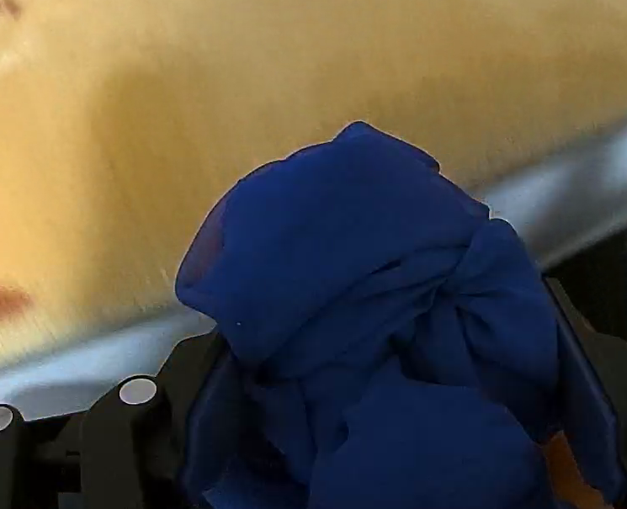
Q: Say which is nearer to the lens: the surface at (616, 433) or the surface at (352, 393).
A: surface at (616, 433)
Q: What's the camera depth reading for the surface at (206, 6), in mm? Digits only.
A: 198
Q: I need the depth offset of the surface at (43, 56) relative to the surface at (356, 448), please. (Unit: mm) Digits only.
A: 113
Q: i need the depth for the surface at (126, 135)
(Unit: mm) Digits only.
A: 174
Q: What distance separates the surface at (241, 357) from the camera, in mm? Digits only.
A: 91
Q: If you measured straight from the surface at (126, 135) to the surface at (616, 433) with a ruler, what would you get, in mm? Digits only.
A: 171
